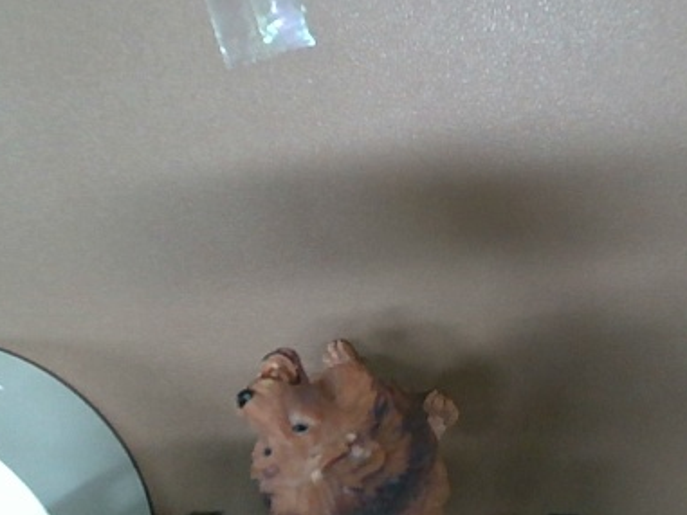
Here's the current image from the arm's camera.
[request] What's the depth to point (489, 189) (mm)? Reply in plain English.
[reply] Along the camera's viewing axis, point (489, 189) is 177 mm out.
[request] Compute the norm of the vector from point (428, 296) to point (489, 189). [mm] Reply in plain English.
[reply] A straight line from point (428, 296) to point (489, 189) would be 32 mm long.
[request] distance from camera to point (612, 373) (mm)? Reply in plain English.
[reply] The distance between the lens and point (612, 373) is 181 mm.
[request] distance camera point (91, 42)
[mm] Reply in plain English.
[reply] Along the camera's viewing axis, point (91, 42) is 187 mm out.
